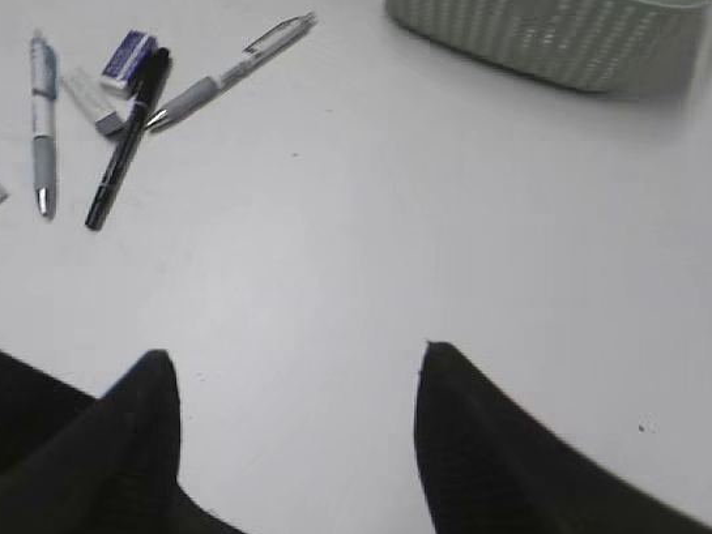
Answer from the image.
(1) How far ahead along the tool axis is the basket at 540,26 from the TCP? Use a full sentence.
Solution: In the pointing direction, the distance still to close between the jaws and the basket at 540,26 is 297mm.
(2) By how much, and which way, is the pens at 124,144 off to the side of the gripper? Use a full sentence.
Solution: Laterally, the pens at 124,144 lie away from the gripper tips by 102mm left.
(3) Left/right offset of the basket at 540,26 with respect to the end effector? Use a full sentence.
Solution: The side-to-side move that centers the gripper on the basket at 540,26 is 145mm right.
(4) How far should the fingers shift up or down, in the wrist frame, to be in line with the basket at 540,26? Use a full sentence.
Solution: The up/down offset of the basket at 540,26 from the tool axis, in the gripper's own frame, is 43mm up.
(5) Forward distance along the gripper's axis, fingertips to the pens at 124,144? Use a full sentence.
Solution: The forward offset of the pens at 124,144 from the gripper's fingertips along the gripper's axis is 291mm.
